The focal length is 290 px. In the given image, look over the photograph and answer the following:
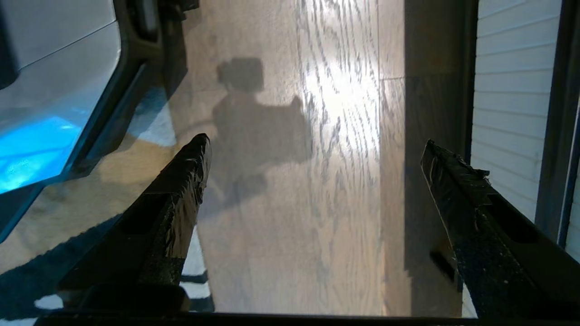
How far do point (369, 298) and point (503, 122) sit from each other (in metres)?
0.418

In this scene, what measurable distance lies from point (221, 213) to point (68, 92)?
336mm

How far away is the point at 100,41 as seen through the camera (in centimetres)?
24.1

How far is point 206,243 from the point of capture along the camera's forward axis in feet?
1.824

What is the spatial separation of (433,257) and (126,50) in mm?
584

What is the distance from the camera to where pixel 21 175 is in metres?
0.286

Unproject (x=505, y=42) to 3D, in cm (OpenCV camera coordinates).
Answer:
(23.0, -13.1, 31.0)

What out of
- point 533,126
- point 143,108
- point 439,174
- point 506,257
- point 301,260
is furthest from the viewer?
point 301,260

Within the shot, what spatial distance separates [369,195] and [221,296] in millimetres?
354

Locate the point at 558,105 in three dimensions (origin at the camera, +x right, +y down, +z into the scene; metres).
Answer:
(0.219, -0.048, 0.237)

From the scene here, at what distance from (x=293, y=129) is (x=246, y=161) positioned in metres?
0.102

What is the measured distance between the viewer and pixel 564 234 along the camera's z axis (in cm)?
25.1

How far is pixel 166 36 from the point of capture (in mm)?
469

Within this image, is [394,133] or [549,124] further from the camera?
[394,133]

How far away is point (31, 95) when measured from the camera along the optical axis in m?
0.249

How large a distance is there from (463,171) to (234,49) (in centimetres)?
44.1

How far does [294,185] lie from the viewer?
52.8 centimetres

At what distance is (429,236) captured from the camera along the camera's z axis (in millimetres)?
551

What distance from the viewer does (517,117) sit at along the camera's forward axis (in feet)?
0.987

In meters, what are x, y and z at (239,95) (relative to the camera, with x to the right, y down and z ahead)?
(-0.086, -0.115, 0.491)

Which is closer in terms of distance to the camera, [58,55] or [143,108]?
[58,55]

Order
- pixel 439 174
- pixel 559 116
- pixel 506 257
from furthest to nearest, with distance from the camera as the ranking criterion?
pixel 559 116 → pixel 439 174 → pixel 506 257

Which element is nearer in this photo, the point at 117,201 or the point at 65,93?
the point at 65,93
